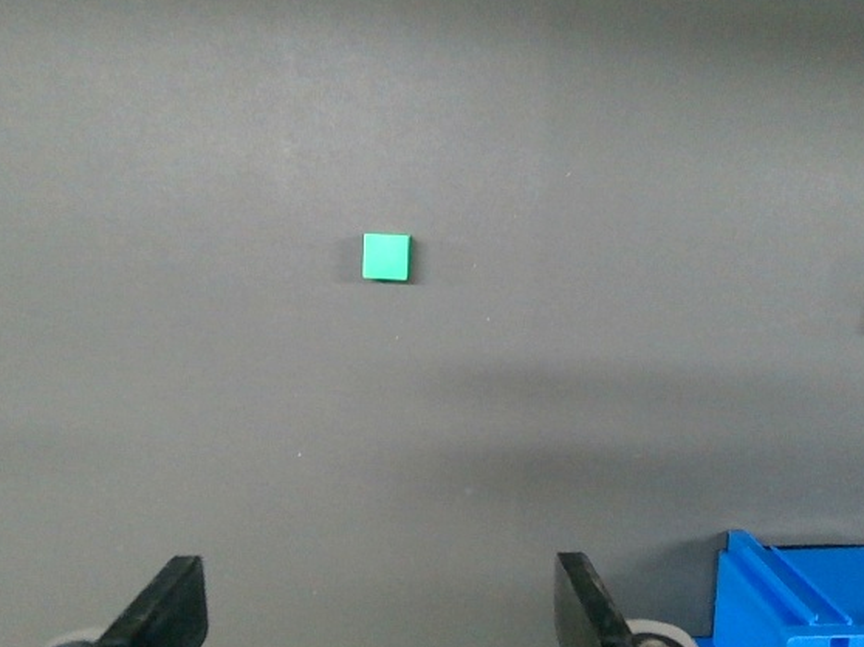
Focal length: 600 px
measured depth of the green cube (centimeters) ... 48.0
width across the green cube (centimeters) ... 3.8
